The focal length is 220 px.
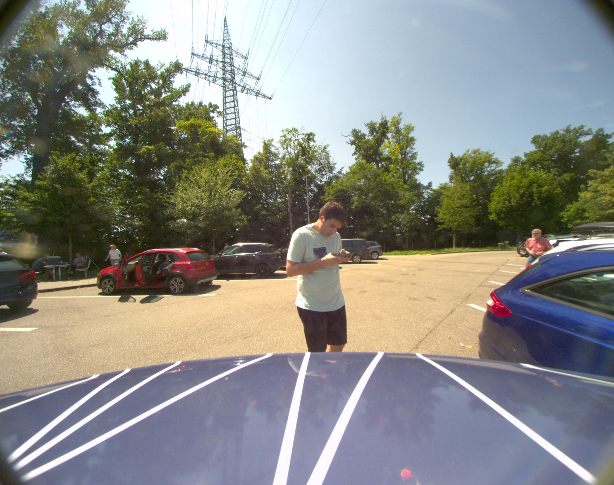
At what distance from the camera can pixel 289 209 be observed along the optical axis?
25.6 metres

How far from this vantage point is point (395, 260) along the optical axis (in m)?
16.8

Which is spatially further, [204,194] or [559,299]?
[204,194]

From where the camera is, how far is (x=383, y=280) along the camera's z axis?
29.1 feet

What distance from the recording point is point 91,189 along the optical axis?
1225 centimetres

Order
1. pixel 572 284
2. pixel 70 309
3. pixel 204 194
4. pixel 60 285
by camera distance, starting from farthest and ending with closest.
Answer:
1. pixel 204 194
2. pixel 60 285
3. pixel 70 309
4. pixel 572 284

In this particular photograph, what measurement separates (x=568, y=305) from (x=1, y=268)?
10397 mm

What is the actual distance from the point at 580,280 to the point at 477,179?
4633 cm

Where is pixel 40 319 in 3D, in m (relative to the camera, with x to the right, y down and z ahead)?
(-6.56, 1.83, 5.29)

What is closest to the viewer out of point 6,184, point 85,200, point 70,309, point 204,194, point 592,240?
point 70,309

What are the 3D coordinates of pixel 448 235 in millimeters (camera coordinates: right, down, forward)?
(22687, -1590, 34887)

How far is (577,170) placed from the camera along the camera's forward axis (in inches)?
1718

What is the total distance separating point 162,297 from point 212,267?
177 centimetres

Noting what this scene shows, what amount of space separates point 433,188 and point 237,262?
4503cm

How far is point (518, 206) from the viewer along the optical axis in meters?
24.1

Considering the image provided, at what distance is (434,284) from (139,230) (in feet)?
73.7

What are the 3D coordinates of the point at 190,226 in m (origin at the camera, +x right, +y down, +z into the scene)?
(-8.69, -1.31, 15.90)

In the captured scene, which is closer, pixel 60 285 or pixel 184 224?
pixel 60 285

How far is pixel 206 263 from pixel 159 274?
1.43 m

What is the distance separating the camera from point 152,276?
7.18 m

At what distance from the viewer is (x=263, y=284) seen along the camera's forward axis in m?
8.91

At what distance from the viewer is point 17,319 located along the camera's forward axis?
529 centimetres
